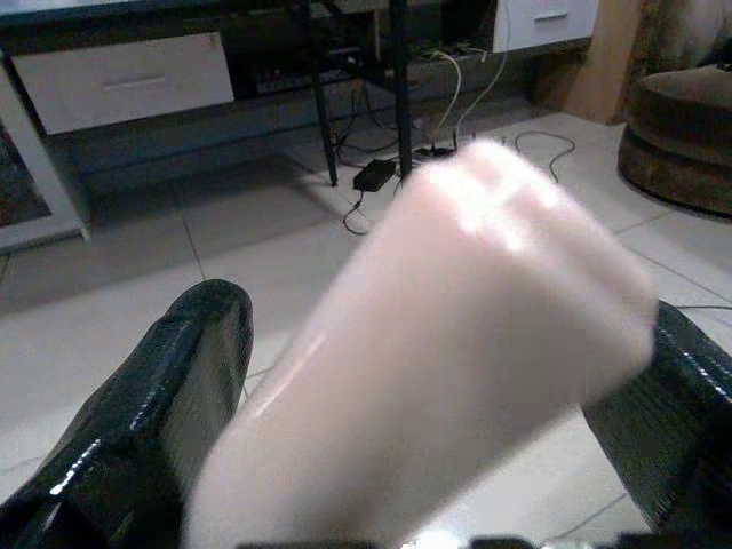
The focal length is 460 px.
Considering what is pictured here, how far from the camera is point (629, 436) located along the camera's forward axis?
0.248ft

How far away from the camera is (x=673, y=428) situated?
0.066 m

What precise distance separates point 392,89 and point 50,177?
943 mm

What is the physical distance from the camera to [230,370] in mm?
81

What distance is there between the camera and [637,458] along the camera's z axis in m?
0.075

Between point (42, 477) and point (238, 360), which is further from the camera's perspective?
point (238, 360)

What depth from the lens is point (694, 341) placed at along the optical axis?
0.066 metres

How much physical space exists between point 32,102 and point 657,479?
1470 millimetres

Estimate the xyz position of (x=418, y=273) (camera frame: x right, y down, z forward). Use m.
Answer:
(0.007, 0.000, 0.061)

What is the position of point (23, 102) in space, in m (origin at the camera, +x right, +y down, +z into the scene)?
(-0.846, -0.415, 1.141)

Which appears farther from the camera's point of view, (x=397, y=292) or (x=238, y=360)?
(x=238, y=360)

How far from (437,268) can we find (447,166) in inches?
0.68

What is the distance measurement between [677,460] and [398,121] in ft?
3.202

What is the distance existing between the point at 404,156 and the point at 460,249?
0.985 m

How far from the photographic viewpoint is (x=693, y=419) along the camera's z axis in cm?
6.3

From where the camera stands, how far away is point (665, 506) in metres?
0.071

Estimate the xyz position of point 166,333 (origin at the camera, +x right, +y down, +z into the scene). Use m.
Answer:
(-0.030, 0.009, 0.069)

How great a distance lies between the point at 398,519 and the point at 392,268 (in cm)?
3.6

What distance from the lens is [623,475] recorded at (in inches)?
3.27

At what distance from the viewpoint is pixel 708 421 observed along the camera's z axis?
0.061m

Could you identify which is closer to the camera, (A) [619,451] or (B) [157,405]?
(B) [157,405]
